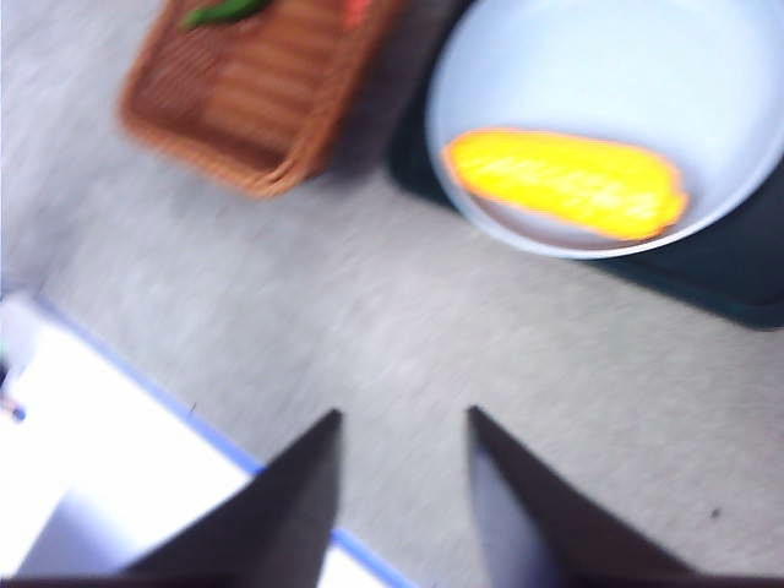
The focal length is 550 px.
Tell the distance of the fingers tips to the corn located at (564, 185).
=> About 21.7 cm
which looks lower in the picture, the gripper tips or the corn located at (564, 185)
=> The gripper tips
